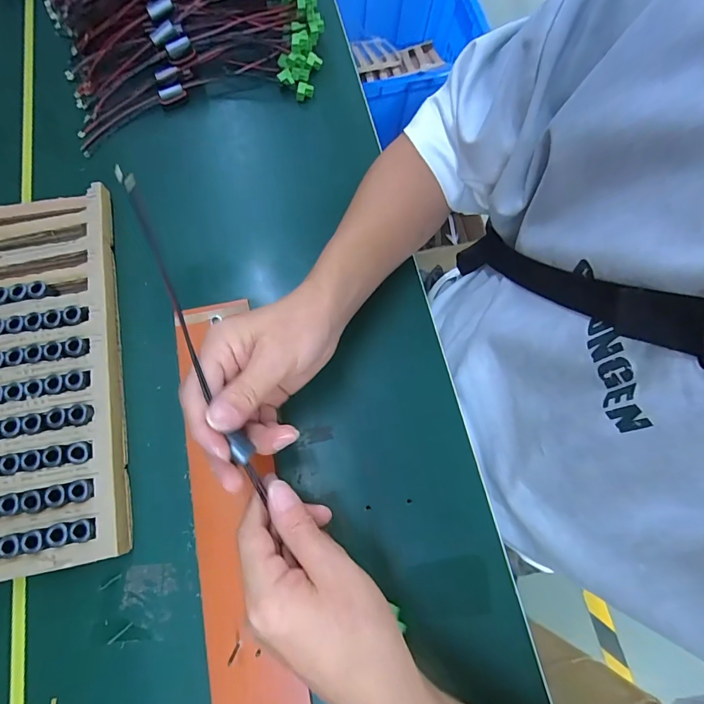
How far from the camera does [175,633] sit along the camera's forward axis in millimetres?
302

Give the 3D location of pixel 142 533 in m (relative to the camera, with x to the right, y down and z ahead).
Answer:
(-0.179, 0.155, 0.323)

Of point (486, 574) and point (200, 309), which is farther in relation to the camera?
point (200, 309)

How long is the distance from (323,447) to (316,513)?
0.275 feet

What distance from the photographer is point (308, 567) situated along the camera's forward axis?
0.749ft

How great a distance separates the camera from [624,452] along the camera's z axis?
0.237m

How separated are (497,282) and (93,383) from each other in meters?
0.374

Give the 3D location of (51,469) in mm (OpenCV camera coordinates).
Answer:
(-247, 97, 306)

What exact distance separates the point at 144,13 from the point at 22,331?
38.8 cm

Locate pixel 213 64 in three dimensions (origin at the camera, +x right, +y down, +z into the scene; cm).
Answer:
(-16.9, -34.0, 48.2)

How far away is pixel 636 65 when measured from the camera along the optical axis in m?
0.215

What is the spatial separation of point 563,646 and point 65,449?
0.977 metres

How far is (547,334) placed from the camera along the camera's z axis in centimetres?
29.7

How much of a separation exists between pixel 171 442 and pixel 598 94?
0.380 metres

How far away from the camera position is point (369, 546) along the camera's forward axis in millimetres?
330

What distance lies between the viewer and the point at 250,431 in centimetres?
26.6

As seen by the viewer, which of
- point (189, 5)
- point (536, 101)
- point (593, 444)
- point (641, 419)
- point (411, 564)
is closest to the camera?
point (641, 419)

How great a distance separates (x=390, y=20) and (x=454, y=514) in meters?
1.276

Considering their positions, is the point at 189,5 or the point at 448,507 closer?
the point at 448,507

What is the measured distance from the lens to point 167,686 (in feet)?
0.956

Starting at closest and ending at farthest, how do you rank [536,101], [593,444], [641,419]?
[641,419], [593,444], [536,101]

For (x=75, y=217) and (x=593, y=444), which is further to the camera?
(x=75, y=217)

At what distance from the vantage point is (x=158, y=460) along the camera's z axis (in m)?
0.342
